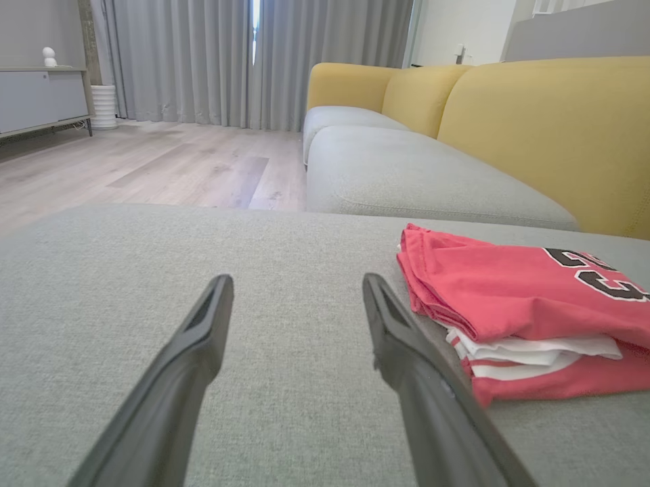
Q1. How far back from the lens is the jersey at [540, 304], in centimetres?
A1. about 22.4 centimetres

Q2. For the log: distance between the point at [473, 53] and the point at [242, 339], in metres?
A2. about 2.319 metres

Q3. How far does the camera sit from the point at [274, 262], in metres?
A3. about 0.319 metres

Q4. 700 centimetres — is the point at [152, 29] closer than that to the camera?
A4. yes

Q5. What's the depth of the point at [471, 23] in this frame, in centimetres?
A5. about 206.4 centimetres

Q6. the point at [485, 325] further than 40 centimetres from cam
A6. no

